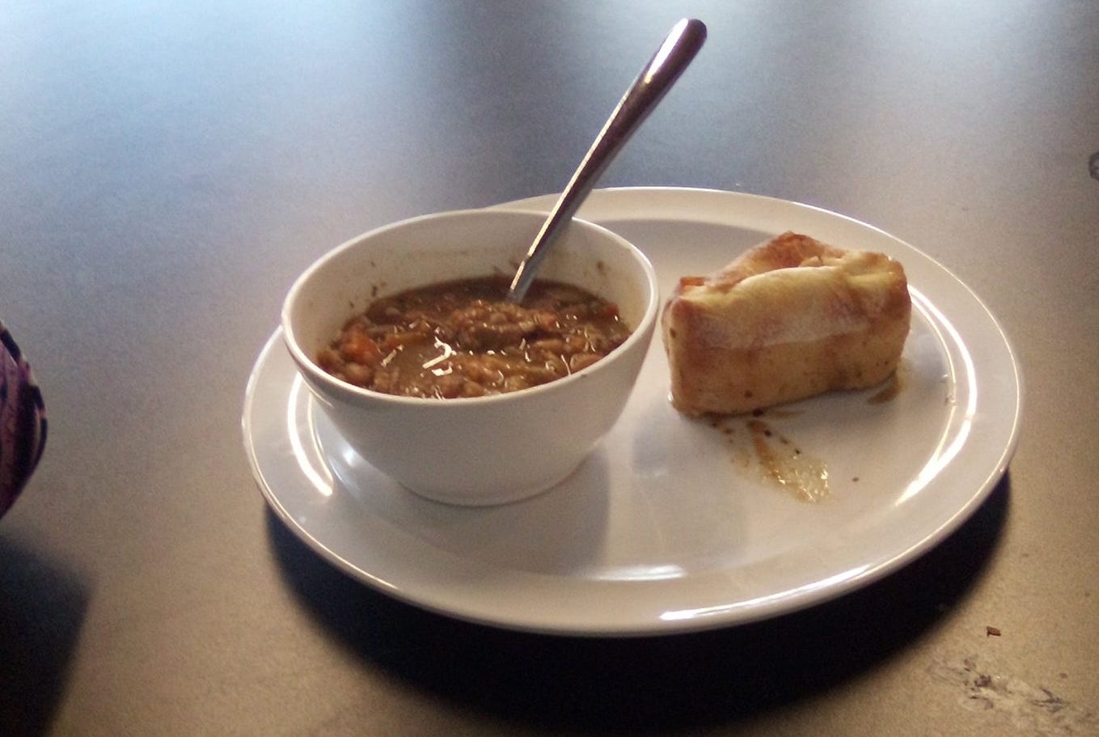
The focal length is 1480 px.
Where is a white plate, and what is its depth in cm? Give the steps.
Position in the image: (677, 468)
Edges: (297, 535), (1018, 403)
Span in pixels = √((1018 - 297)² + (535 - 403)²) = 733 px
True span ≈ 23.5 cm
Depth = focal length · true span / span in pixels = 1480 · 23.5 / 733 = 47.4 cm
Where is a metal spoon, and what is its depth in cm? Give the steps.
Position in the image: (614, 140)
Edges: (508, 298), (697, 21)
Span in pixels = √((697 - 508)² + (298 - 21)²) = 335 px
True span ≈ 12.4 cm
Depth = focal length · true span / span in pixels = 1480 · 12.4 / 335 = 54.8 cm
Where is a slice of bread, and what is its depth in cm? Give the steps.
Position in the image: (784, 327)
Edges: (667, 355), (906, 294)
Span in pixels = √((906 - 667)² + (355 - 294)²) = 247 px
True span ≈ 8.7 cm
Depth = focal length · true span / span in pixels = 1480 · 8.7 / 247 = 52.1 cm
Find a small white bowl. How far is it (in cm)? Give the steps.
Position in the image: (474, 425)
Edges: (286, 342), (639, 366)
Span in pixels = √((639 - 286)² + (366 - 342)²) = 354 px
True span ≈ 11.1 cm
Depth = focal length · true span / span in pixels = 1480 · 11.1 / 354 = 46.4 cm
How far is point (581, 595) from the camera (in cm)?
42.9
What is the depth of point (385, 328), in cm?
51.9
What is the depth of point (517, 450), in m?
0.450
